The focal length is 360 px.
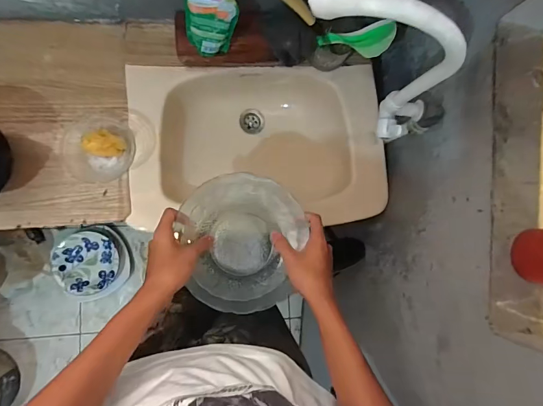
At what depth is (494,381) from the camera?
16.73 inches

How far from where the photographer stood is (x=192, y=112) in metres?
0.848

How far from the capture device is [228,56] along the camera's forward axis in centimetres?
71.2

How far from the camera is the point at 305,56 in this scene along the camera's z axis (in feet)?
2.271

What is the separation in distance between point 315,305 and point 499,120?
35.6 cm

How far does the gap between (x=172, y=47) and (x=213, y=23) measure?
0.128m

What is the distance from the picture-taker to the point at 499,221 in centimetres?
45.4

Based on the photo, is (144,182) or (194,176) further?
(194,176)

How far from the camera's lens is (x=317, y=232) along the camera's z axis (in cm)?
59.5

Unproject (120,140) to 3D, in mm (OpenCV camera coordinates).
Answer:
(-277, -116, 673)

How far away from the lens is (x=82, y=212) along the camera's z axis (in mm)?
683

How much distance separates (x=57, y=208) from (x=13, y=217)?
2.98 inches

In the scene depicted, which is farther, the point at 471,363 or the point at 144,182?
the point at 144,182

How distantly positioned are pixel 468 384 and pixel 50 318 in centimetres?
150.9

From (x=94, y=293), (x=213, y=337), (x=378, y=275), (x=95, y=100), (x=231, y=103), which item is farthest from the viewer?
(x=94, y=293)

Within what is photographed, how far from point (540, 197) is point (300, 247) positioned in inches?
13.57

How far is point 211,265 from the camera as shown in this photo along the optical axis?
1.944 ft

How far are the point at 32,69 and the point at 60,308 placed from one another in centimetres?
109.6

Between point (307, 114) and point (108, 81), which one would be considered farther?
point (307, 114)

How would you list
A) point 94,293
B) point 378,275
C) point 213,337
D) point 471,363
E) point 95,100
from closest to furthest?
point 471,363
point 213,337
point 95,100
point 378,275
point 94,293

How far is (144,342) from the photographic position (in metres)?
0.588

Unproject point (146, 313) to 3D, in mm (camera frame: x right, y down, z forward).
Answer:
(-158, 140, 471)

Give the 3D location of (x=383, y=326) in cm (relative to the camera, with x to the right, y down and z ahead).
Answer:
(22.3, 24.4, 72.4)
